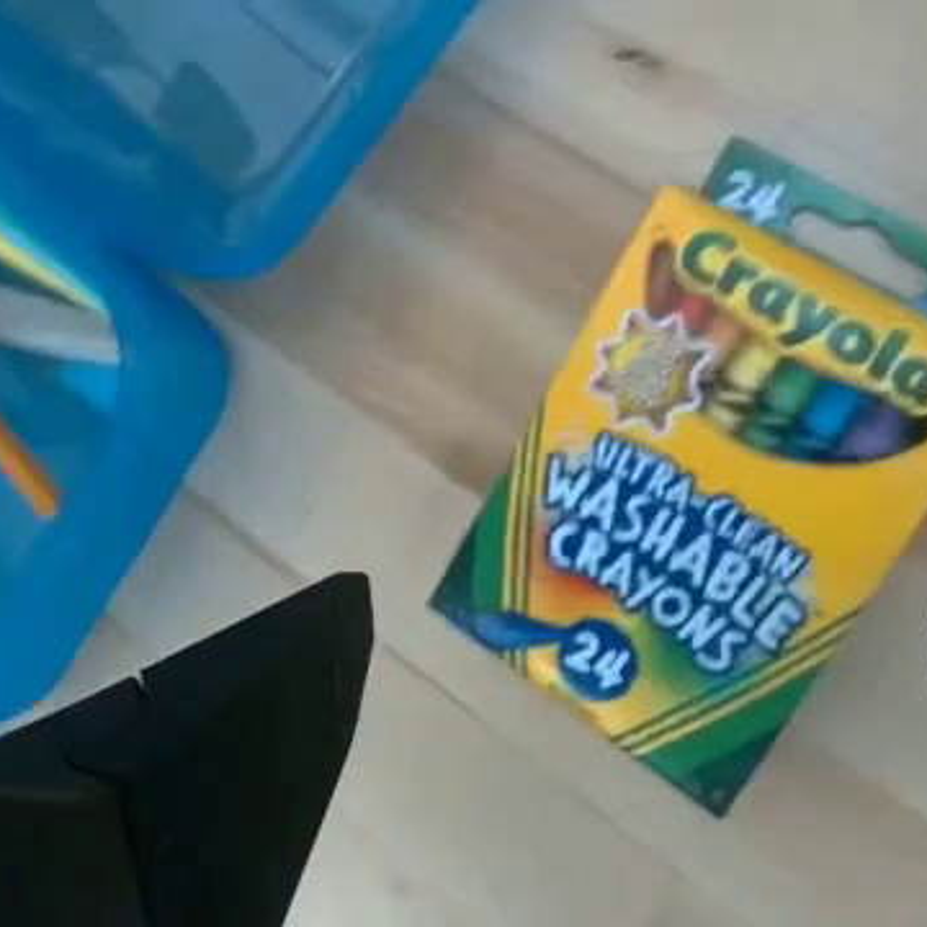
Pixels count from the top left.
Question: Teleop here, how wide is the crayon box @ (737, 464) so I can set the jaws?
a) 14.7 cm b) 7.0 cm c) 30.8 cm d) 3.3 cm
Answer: b) 7.0 cm

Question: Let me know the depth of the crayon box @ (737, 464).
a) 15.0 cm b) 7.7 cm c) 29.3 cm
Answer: a) 15.0 cm

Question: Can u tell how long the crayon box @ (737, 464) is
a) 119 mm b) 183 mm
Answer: a) 119 mm

